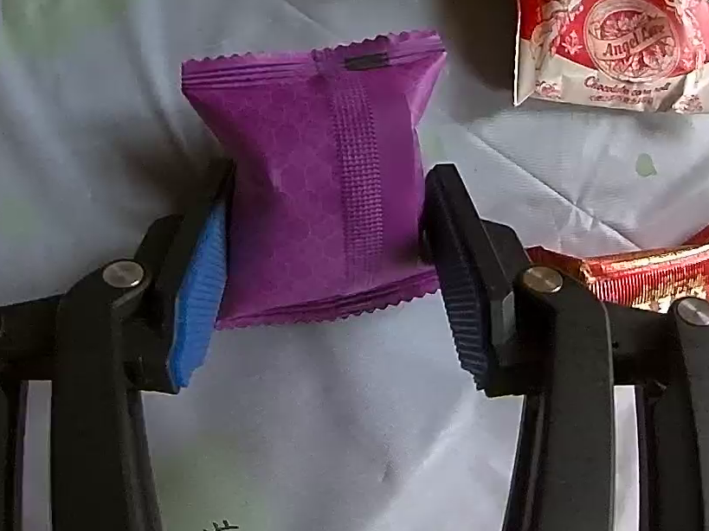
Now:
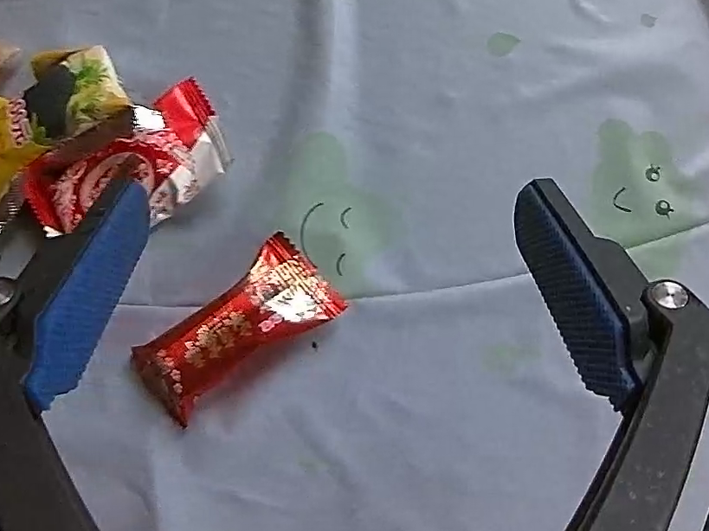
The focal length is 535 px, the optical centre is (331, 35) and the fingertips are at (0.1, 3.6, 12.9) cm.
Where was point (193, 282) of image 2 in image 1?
[633, 203]
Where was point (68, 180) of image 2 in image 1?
out of view
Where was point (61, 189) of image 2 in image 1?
out of view
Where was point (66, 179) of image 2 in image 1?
out of view
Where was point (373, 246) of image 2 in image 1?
out of view
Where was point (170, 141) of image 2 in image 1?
[697, 38]
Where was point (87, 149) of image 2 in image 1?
out of view
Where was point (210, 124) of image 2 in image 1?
out of view
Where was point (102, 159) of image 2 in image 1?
out of view
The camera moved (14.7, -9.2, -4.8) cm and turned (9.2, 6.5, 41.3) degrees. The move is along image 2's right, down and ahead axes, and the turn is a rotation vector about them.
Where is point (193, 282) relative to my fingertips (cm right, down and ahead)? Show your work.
In image 1: (633, 203)
Lens distortion: too large to triangulate
Depth by eye: about 18.8 cm
Right of the camera: about -5.4 cm
Down from the camera: about 9.7 cm
From the fingertips = (right, down, depth) - fingertips = (-5.4, 9.7, 18.8) - (0.1, 3.6, 12.9) = (-5.5, 6.1, 5.9) cm
Would closing now pinch that exact spot? no
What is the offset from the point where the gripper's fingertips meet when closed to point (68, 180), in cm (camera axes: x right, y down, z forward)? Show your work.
In image 1: out of view, so can't triangulate
Depth by eye: about 19.7 cm
Right of the camera: about -10.9 cm
Down from the camera: about 6.0 cm
From the fingertips = (right, down, depth) - fingertips = (-10.9, 6.0, 19.7) - (0.1, 3.6, 12.9) = (-11.0, 2.4, 6.8) cm
Would closing now pinch that exact spot? no
